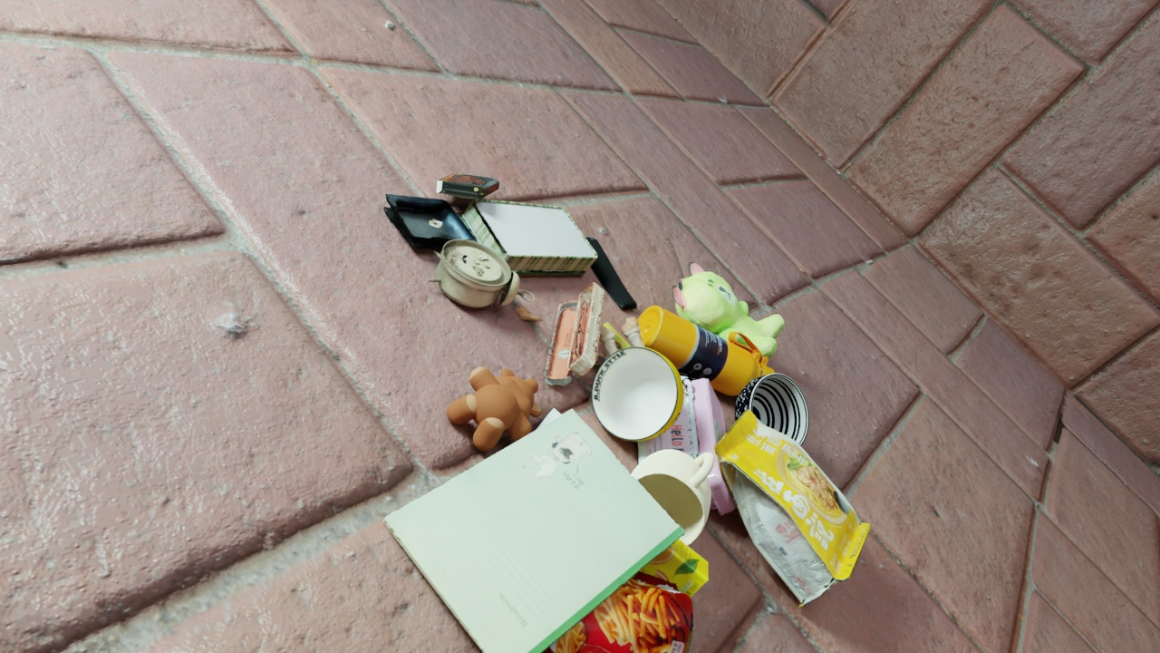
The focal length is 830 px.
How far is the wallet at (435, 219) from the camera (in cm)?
111.6
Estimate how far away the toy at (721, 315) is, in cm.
136.2
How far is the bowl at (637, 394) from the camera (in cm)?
105.5
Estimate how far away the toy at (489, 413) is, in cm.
93.3
